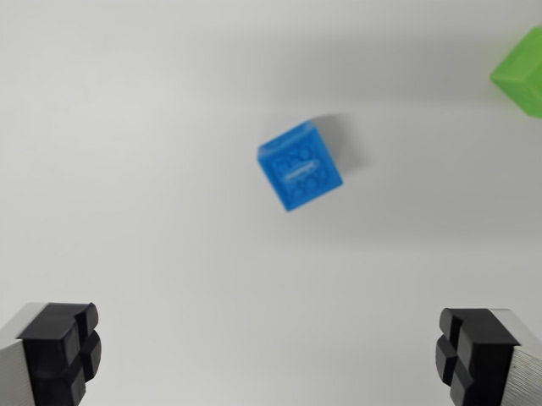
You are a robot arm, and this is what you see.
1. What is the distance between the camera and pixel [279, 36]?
Measured from the camera, pixel [279, 36] is 367 mm away.
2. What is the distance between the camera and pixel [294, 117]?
Measured from the camera, pixel [294, 117] is 388 mm away.
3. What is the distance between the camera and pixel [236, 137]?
Measured from the camera, pixel [236, 137] is 393 mm away.
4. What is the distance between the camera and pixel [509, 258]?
Measured from the camera, pixel [509, 258] is 434 mm away.
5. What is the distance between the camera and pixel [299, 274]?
Measured from the camera, pixel [299, 274] is 436 mm away.
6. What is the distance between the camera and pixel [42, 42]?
Measured from the camera, pixel [42, 42] is 365 mm away.
